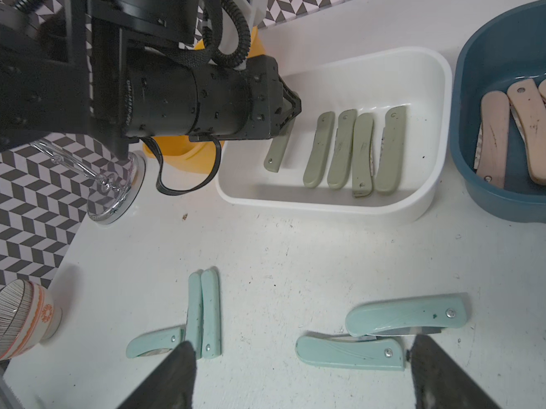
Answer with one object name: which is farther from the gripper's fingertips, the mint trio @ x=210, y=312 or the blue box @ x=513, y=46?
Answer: blue box
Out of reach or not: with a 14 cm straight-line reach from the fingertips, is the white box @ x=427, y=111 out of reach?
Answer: Yes.
